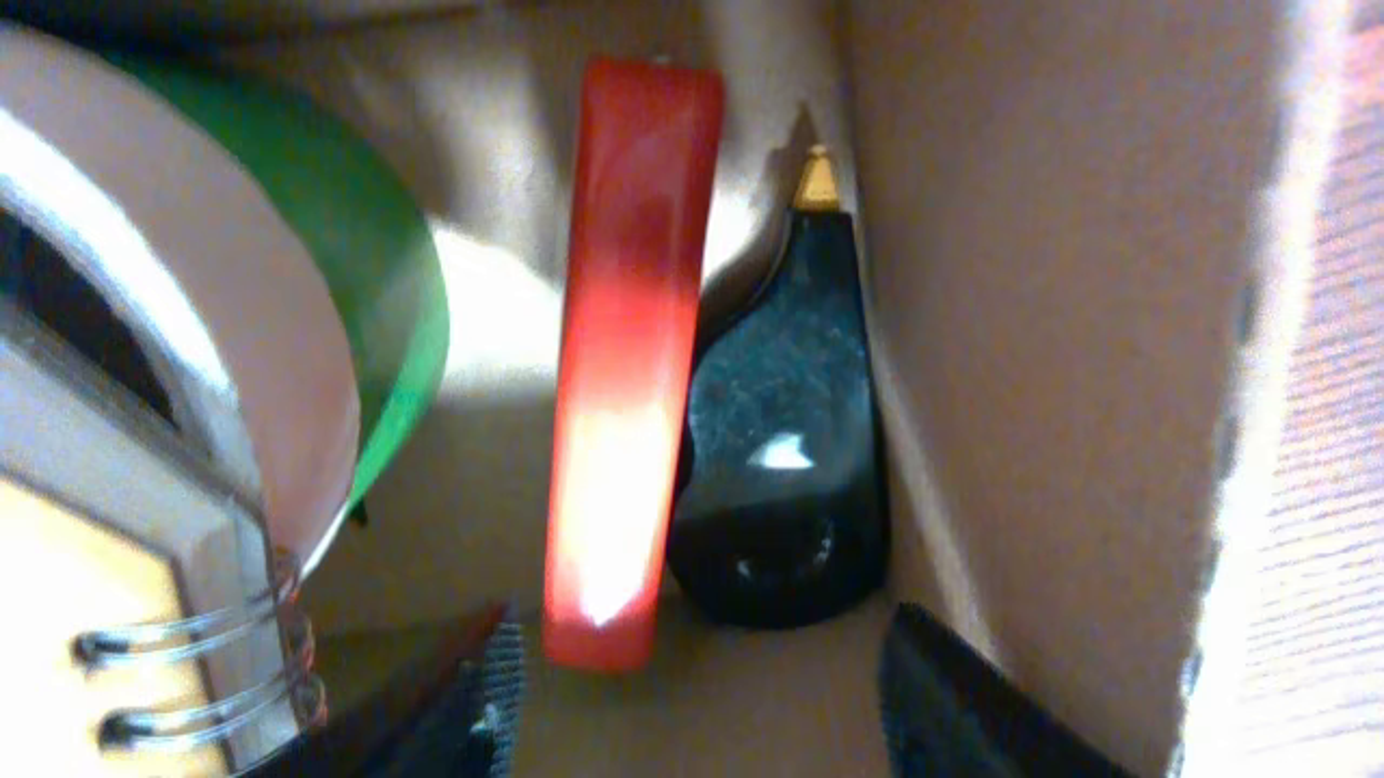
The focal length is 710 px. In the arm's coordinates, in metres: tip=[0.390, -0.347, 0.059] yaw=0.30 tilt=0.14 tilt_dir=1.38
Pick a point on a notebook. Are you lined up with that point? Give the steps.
Notebook: at (161, 683)
Spot straight below the gripper: (681, 533)
Error right in the picture ≈ -0.051 m
Error up in the picture ≈ 0.016 m, ignoring height (the point only appears below the landing spot because of the viewpoint)
Picture right, in the arm's axes = (cos(yaw), sin(yaw)) = (cos(0.30), sin(0.30)) = (0.955, 0.296)
Picture up, in the arm's axes = (-sin(yaw), cos(yaw)) = (-0.296, 0.955)
Move = error right × picture right + error up × picture up = -0.051 × (0.955, 0.296) + 0.016 × (-0.296, 0.955) = (-0.053, 0.000) m
Goal = tip + move = (0.390, -0.347) + (-0.053, 0.000) = (0.337, -0.347) m
Distance to move = √((-0.053)² + 0.000²) = 0.053 m
Lined up (within 0.02 m)? 0.053 ≥ 0.02, so no
